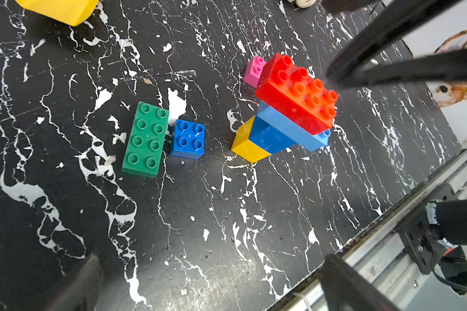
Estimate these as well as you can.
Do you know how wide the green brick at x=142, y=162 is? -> 0.030 m
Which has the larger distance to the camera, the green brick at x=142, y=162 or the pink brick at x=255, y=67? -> The pink brick
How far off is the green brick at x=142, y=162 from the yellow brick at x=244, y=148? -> 0.110 m
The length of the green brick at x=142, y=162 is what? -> 0.064 m
